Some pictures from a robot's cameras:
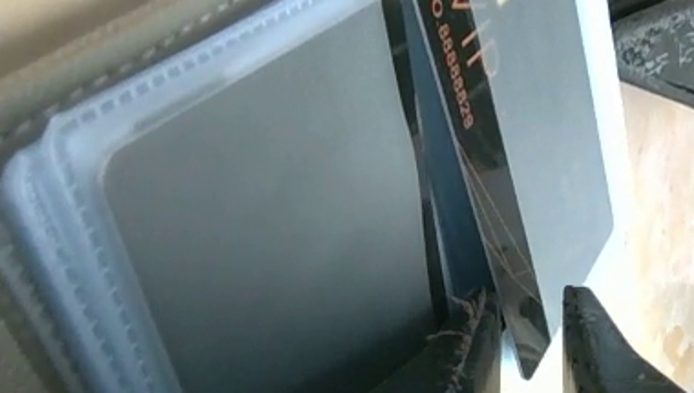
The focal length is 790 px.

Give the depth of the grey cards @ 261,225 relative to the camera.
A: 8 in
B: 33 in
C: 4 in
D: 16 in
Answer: C: 4 in
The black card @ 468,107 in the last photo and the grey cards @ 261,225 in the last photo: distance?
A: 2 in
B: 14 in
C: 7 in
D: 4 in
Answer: A: 2 in
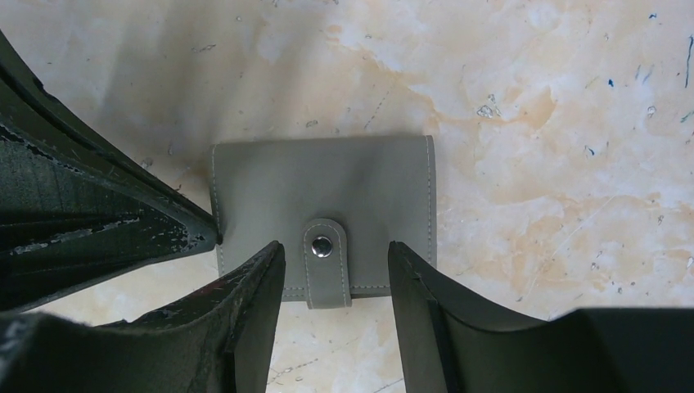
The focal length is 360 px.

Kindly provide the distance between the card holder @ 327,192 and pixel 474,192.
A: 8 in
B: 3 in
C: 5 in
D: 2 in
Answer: B: 3 in
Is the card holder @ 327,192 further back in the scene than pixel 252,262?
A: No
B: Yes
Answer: B: Yes
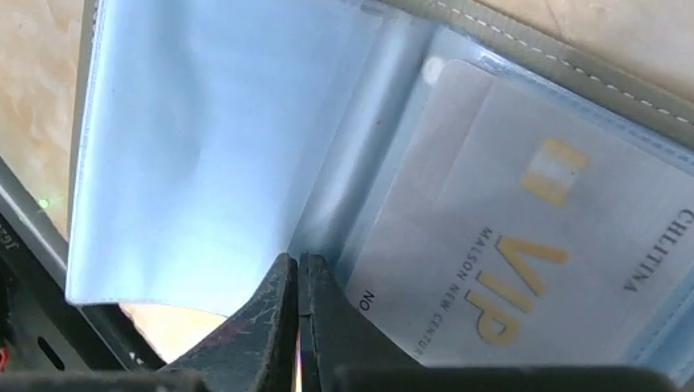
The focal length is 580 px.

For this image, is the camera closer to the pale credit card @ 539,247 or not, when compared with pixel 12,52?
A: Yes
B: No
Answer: A: Yes
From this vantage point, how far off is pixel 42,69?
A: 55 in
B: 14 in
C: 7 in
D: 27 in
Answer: C: 7 in
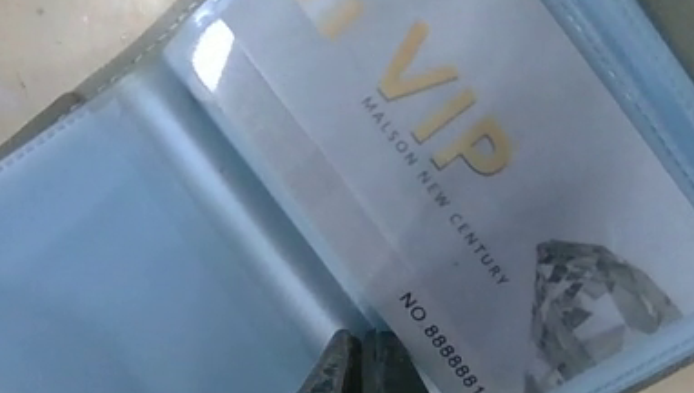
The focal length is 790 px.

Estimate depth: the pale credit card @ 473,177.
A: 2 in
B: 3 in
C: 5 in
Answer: C: 5 in
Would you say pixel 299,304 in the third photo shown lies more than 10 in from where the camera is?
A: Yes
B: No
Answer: B: No
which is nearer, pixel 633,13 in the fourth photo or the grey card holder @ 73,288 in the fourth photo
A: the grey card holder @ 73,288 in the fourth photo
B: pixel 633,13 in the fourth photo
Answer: B: pixel 633,13 in the fourth photo
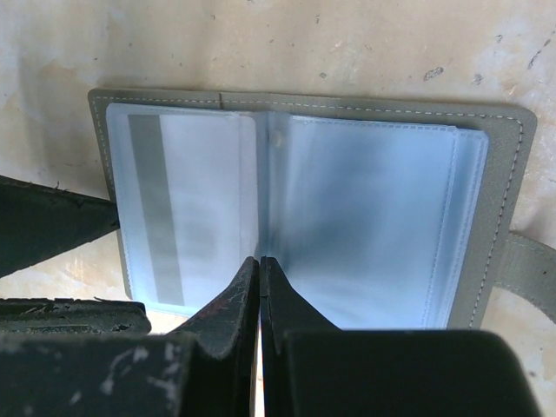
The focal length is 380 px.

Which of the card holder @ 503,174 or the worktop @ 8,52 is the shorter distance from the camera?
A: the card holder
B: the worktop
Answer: A: the card holder
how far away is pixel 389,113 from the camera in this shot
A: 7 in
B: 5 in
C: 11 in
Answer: B: 5 in
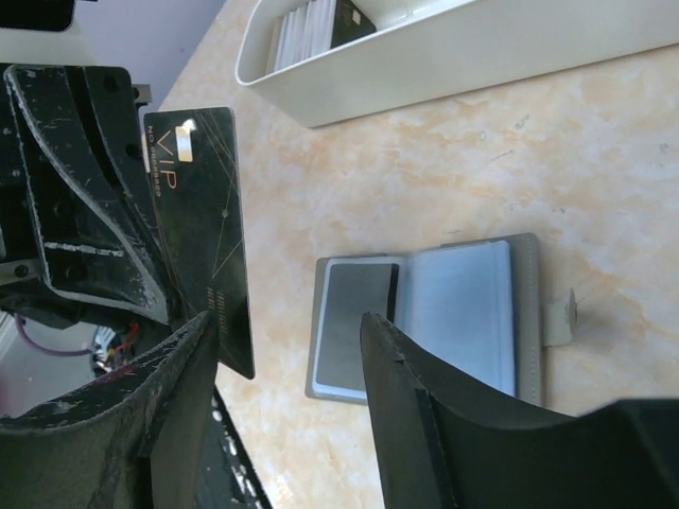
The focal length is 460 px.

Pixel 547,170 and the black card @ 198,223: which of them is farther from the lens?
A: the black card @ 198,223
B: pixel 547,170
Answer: B: pixel 547,170
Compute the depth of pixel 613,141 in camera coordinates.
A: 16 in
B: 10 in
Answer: B: 10 in
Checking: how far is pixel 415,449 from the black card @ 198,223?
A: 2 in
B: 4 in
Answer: B: 4 in
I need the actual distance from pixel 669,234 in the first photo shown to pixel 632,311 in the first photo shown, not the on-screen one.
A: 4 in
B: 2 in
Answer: B: 2 in
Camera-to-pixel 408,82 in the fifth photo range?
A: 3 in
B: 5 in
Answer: B: 5 in
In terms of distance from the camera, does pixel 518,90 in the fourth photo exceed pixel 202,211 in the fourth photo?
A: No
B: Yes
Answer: A: No
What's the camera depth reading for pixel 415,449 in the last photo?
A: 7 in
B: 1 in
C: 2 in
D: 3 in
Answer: D: 3 in
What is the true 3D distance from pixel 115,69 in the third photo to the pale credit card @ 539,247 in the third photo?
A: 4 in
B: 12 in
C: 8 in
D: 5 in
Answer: A: 4 in
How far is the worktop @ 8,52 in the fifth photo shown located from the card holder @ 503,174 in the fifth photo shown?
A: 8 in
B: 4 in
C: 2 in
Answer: A: 8 in
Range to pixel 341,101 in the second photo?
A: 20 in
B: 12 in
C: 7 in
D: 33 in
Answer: C: 7 in
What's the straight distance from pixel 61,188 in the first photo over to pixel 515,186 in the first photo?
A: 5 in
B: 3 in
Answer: B: 3 in
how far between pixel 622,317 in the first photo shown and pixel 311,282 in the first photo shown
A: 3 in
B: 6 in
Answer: B: 6 in
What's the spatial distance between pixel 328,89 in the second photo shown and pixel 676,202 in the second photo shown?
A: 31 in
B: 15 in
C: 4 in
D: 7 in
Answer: D: 7 in
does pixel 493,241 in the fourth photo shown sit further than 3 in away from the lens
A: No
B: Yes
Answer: B: Yes
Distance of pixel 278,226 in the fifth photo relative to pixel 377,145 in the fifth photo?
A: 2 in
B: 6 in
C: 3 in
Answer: A: 2 in
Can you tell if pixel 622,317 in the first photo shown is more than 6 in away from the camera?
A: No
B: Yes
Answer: B: Yes
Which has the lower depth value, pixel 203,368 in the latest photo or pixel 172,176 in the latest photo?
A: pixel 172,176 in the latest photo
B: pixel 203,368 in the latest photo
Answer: B: pixel 203,368 in the latest photo
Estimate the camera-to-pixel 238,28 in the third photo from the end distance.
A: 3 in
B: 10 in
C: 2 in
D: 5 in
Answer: D: 5 in
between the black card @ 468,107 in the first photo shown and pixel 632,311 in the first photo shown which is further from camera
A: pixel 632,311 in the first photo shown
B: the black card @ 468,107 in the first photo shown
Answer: A: pixel 632,311 in the first photo shown
